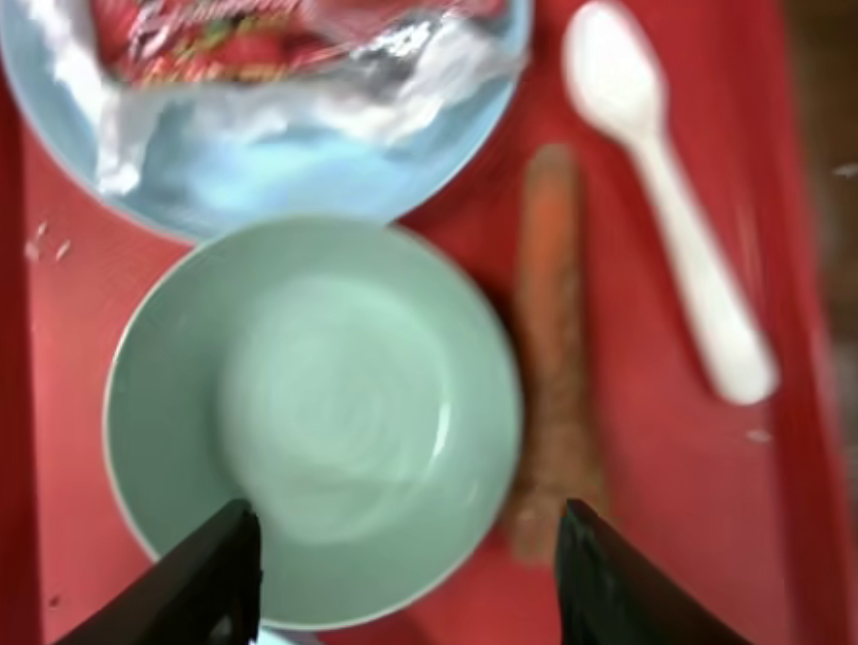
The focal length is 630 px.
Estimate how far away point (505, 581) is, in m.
0.227
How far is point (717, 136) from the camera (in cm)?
24.5
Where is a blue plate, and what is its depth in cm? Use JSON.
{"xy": [220, 187], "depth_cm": 23.0}
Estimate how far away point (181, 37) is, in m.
0.194
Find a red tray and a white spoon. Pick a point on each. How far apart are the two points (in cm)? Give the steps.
Red tray: pixel (728, 494), depth ≈ 23.4 cm
White spoon: pixel (616, 82), depth ≈ 23.7 cm
Offset in the image plane ≈ 16.0 cm
Depth offset = 23.7 - 23.4 = 0.3 cm
Distance = sqrt(offset in the image plane^2 + depth offset^2) = sqrt(16.0^2 + 0.3^2) = 16.0 cm
